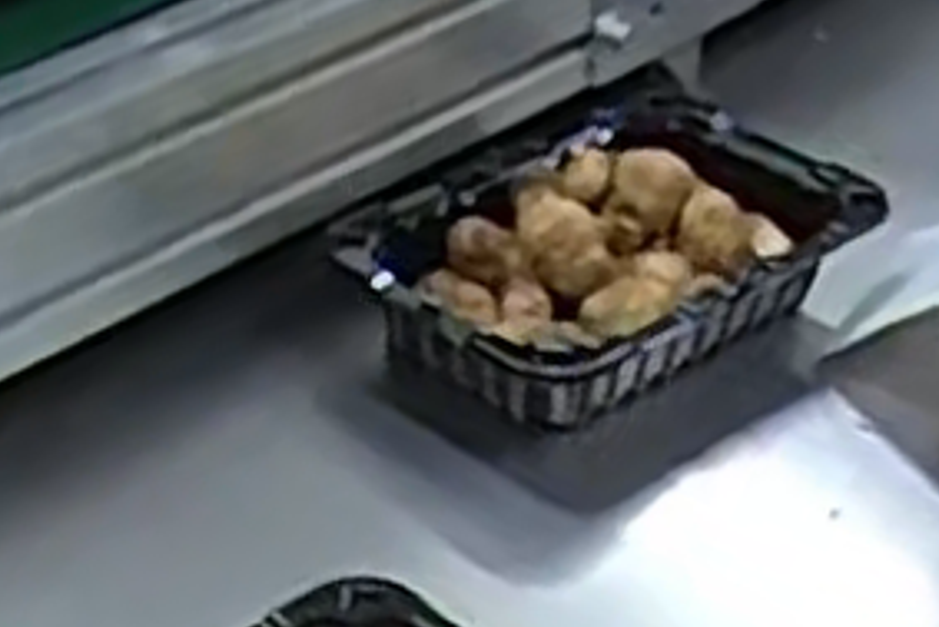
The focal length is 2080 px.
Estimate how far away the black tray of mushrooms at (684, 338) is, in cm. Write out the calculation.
Edges: (425, 377), (839, 163)
Real span ≈ 17.3 cm
Span in pixels = sqrt((839 - 425)^2 + (377 - 163)^2) = 466 px
Distance = focal length * real span / span in pixels = 2080 * 17.3 / 466 = 77.2 cm
